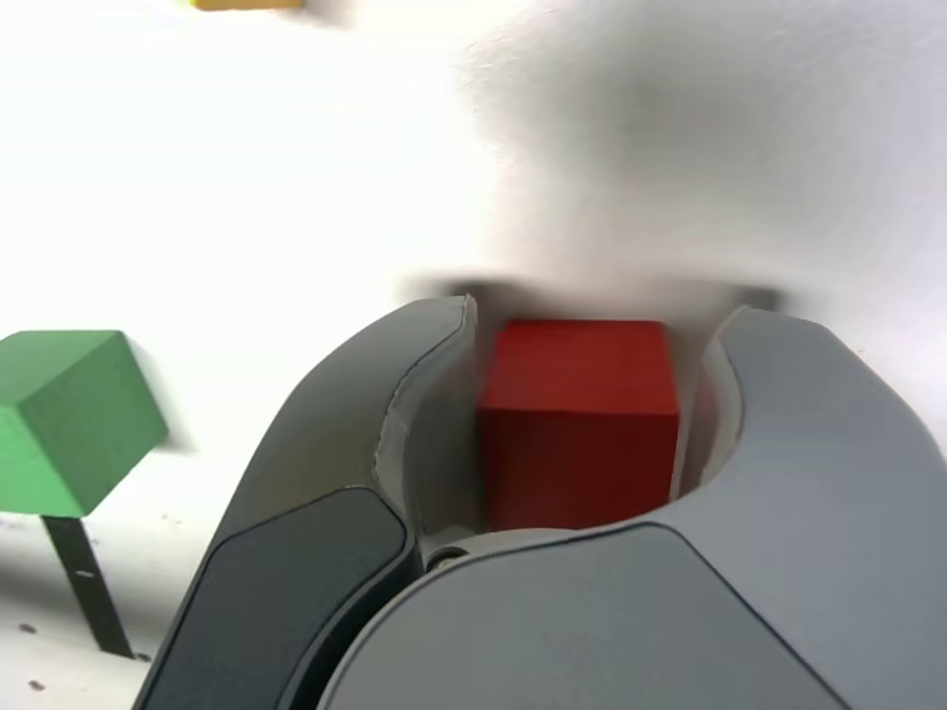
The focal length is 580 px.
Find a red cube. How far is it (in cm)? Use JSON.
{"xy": [577, 423], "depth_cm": 11.5}
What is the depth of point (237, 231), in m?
0.150
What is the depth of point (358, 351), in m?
0.100
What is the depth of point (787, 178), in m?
0.120
